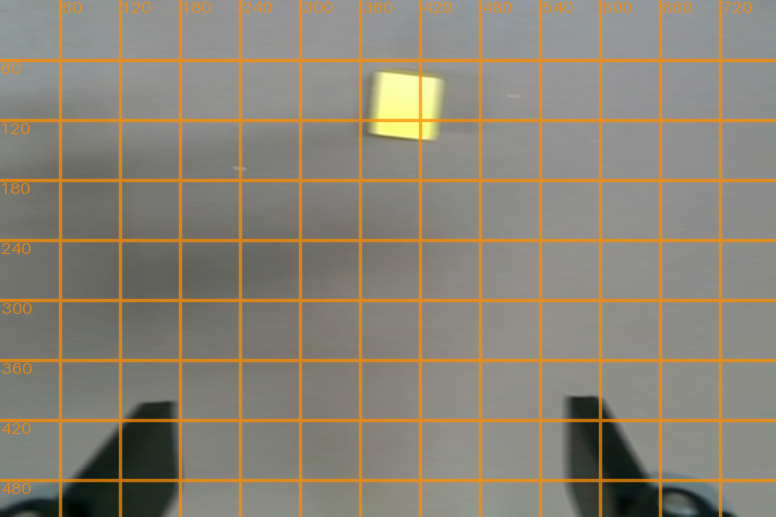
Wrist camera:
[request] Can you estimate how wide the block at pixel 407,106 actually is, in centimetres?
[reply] Roughly 5.2 cm.
